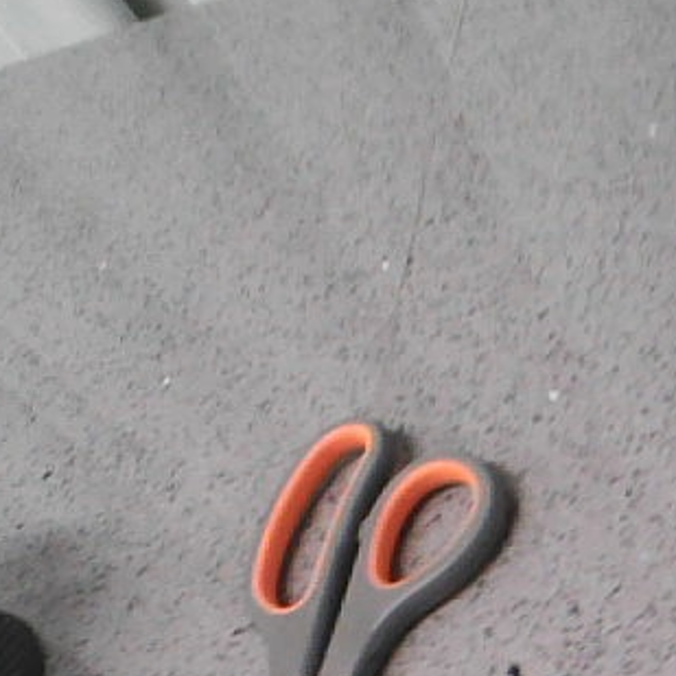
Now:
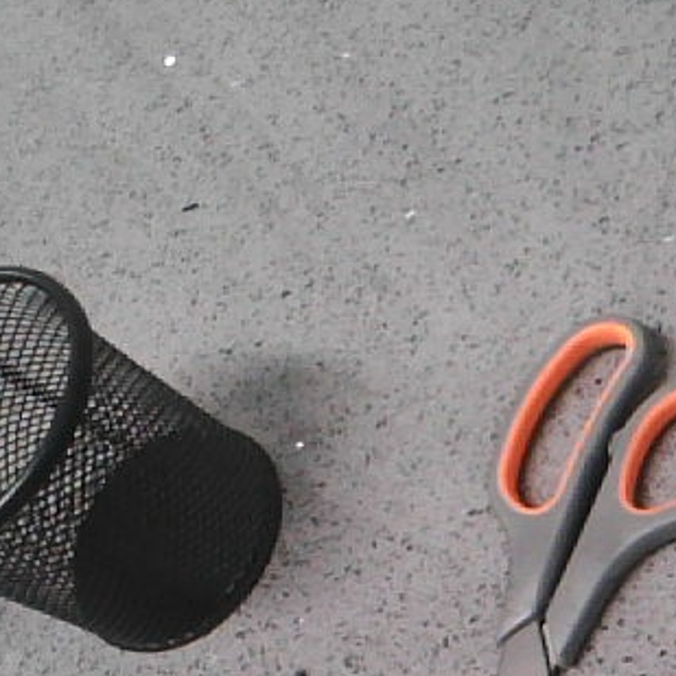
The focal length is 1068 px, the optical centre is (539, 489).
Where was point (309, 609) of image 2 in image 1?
out of view
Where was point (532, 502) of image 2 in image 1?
[290, 603]
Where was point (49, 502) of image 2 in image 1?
out of view
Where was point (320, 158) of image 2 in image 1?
[80, 353]
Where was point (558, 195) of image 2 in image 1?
[301, 339]
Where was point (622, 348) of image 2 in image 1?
[364, 448]
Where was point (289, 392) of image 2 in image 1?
[52, 562]
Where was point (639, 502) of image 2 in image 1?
[394, 579]
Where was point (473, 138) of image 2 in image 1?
[222, 309]
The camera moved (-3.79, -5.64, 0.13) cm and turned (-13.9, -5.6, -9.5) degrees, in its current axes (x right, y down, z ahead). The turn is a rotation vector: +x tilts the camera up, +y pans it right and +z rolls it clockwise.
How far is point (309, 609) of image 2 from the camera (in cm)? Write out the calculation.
In image 1: out of view, so can't triangulate
Depth ≈ 33.6 cm
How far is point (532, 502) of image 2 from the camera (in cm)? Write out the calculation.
In image 1: (290, 603)
Lens distortion: small
Corrected for the turn = (290, 603) rotated by (13.9, 5.6, 9.5) degrees = (403, 310)
Parallax in y = 310 - 502 = -192 px
Pixels from centre = 310 - 489 = -179 px
Depth = (focal length × move down - pixels from centre × move ahead) / parallax = (1068 × (-5.64) - (-179) × 0.13) / (-192) = (-6023.52 - (-23.27)) / (-192) = -6000.25 / (-192) = 31.3 cm
